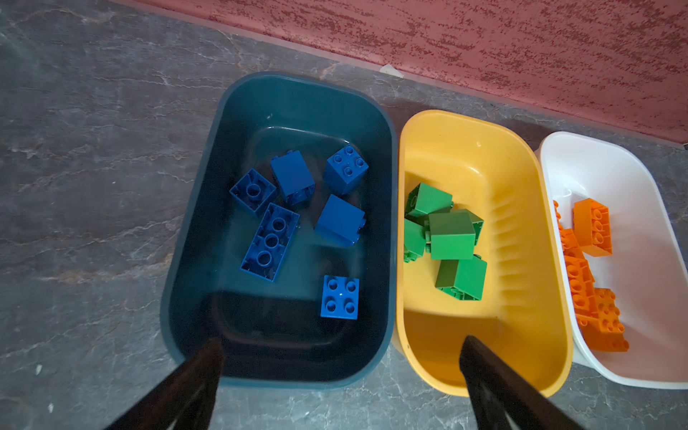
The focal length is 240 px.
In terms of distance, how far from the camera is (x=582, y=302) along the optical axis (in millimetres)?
265

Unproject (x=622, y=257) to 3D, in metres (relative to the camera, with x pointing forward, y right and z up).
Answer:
(0.306, 0.356, -0.053)

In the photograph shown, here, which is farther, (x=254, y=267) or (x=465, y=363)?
(x=254, y=267)

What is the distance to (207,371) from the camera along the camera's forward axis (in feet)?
0.28

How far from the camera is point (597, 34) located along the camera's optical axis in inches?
12.10

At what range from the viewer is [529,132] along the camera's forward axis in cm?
37.1

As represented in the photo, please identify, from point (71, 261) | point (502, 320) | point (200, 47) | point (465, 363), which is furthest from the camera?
point (200, 47)

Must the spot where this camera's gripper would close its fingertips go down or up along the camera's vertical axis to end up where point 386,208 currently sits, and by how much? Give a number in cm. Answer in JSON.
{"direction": "up", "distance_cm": 5.5}

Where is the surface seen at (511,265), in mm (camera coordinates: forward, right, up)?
(271, 191, -55)

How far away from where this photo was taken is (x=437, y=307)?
0.853 feet

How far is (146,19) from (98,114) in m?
0.14

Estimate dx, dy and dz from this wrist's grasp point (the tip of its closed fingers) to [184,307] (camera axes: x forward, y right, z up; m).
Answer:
(0.083, -0.114, -0.014)

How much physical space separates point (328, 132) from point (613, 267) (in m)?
0.40

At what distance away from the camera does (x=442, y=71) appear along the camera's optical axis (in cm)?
37.8

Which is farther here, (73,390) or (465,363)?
(73,390)

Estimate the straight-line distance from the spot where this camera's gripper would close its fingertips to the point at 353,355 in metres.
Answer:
0.12

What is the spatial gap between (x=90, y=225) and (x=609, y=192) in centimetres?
60.2

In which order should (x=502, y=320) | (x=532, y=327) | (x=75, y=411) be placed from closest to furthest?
(x=75, y=411), (x=532, y=327), (x=502, y=320)

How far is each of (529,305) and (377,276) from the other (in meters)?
0.17

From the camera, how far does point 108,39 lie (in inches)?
11.11

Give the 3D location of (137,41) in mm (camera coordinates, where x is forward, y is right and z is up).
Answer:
(289, -244, 192)

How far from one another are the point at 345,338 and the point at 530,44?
1.383 feet

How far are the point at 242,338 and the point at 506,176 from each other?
33.2cm

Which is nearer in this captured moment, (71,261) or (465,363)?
(465,363)

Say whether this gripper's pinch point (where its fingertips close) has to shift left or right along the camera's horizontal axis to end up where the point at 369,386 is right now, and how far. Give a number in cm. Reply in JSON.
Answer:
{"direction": "right", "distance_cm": 2.8}

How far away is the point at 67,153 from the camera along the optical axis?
237 millimetres

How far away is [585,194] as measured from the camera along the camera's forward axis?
0.35 metres
